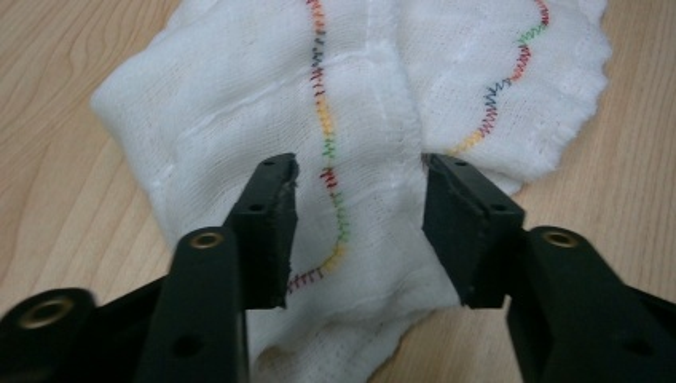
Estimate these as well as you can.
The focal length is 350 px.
**Question:** Locate the cloth and estimate the distance from the camera (centimeters).
**Answer:** <351, 120>, 10.8 centimeters

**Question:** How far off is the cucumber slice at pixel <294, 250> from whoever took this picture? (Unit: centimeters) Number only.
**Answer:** not in the image

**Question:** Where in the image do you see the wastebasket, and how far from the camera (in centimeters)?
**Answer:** wastebasket not visible

